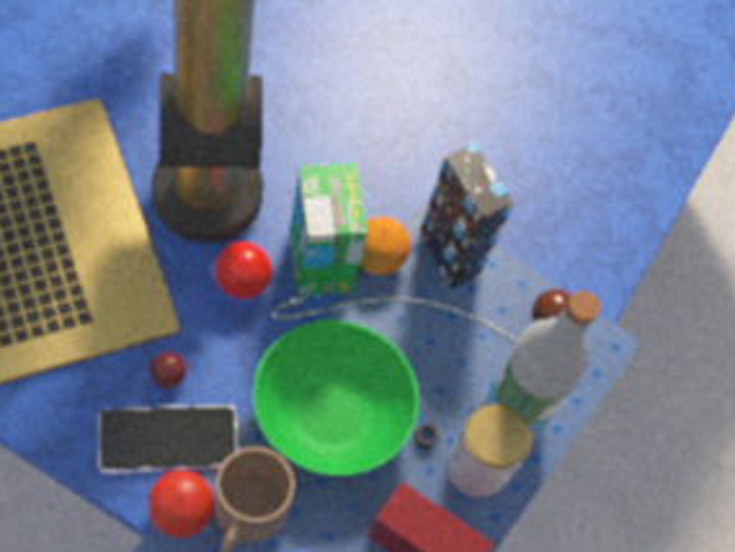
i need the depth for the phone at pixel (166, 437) 4.8 ft
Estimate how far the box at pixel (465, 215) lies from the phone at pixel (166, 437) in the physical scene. 1.4 ft
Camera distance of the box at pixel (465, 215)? 4.9 ft
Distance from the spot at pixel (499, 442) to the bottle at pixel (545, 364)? 0.4 ft
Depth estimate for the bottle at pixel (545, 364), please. 4.4 ft
